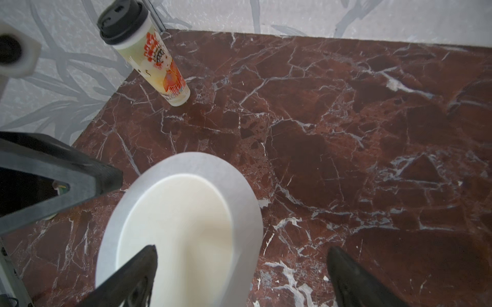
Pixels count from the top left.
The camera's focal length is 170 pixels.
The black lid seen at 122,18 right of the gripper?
nope

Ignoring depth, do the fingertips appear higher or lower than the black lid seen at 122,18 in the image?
lower

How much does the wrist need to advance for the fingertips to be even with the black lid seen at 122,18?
26.5cm

